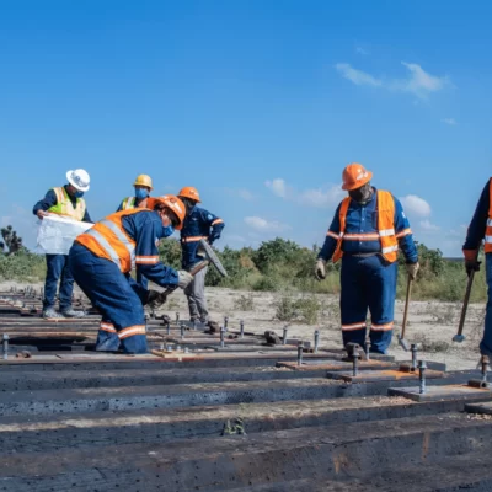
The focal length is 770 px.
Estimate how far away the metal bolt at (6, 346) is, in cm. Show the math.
Endpoints: (6, 332), (5, 359)
Actual span ≈ 18.1 cm
Span in pixels = √((6 - 5)² + (359 - 332)²) = 27 px
Depth = focal length · actual span / span in pixels = 770 · 18.1 / 27 = 516.2 cm
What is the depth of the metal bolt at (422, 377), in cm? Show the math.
Endpoints: (422, 360), (422, 394)
Actual span ≈ 18.9 cm
Span in pixels = 394 - 360 = 34 px
Depth = focal length · actual span / span in pixels = 770 · 18.9 / 34 = 428.0 cm
